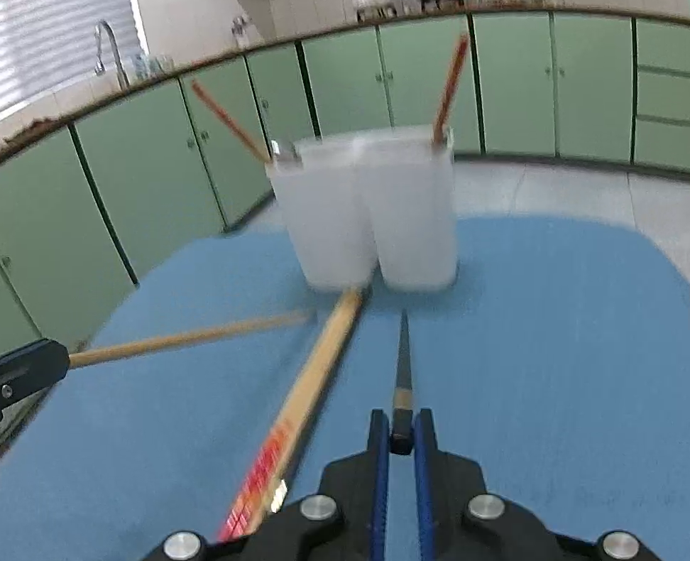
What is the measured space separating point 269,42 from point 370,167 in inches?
80.49

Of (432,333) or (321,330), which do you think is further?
(321,330)

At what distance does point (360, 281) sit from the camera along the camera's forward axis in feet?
1.296

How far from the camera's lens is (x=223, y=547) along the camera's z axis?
6.7 centimetres

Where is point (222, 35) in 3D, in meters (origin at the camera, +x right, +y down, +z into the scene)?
(-0.782, -1.493, 2.285)

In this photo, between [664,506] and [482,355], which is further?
[482,355]

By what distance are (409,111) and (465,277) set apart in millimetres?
1914

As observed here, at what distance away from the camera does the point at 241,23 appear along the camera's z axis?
2256mm

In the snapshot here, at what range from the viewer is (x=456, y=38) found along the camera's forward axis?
5.707 ft

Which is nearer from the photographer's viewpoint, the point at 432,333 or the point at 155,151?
the point at 432,333

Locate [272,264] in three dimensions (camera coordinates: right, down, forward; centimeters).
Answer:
(-7.9, -1.8, 46.9)

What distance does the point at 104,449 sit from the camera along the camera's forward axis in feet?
0.951

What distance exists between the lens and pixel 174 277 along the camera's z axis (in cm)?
50.4

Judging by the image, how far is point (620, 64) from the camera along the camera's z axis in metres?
1.419

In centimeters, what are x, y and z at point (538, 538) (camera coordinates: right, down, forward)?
(3.1, 4.3, 5.8)

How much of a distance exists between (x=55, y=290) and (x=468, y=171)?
5.903ft

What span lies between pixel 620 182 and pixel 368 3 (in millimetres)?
1561

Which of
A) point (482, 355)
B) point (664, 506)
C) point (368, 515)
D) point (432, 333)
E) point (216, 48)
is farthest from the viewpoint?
point (216, 48)

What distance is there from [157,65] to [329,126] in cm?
102.0

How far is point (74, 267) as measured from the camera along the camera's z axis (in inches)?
50.64

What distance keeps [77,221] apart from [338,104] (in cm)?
148.9

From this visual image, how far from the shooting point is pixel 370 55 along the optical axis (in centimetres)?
198.2

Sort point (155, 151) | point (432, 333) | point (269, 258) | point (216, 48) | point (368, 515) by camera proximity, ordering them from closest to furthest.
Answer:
point (368, 515) < point (432, 333) < point (269, 258) < point (155, 151) < point (216, 48)
